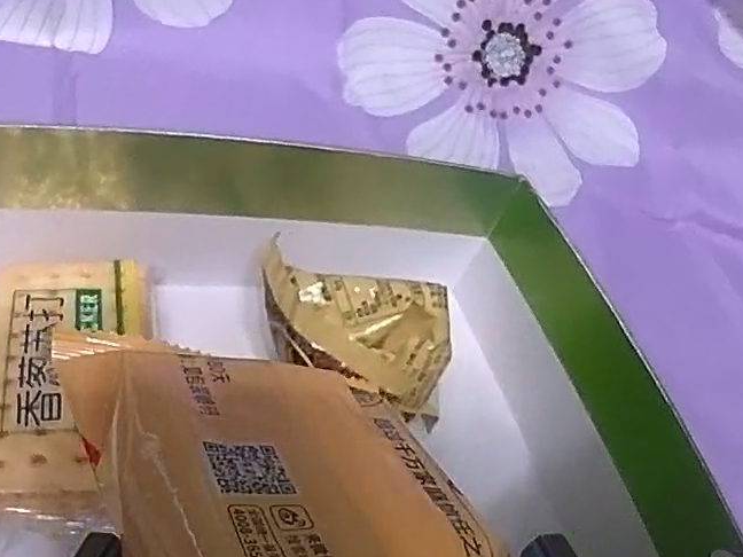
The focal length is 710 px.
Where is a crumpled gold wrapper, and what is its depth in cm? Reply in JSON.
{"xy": [366, 323], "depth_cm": 22.5}
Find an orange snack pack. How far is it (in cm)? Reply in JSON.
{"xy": [291, 495], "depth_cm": 11.1}
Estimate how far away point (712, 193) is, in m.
0.466
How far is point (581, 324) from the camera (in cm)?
24.7
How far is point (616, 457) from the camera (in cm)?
23.2
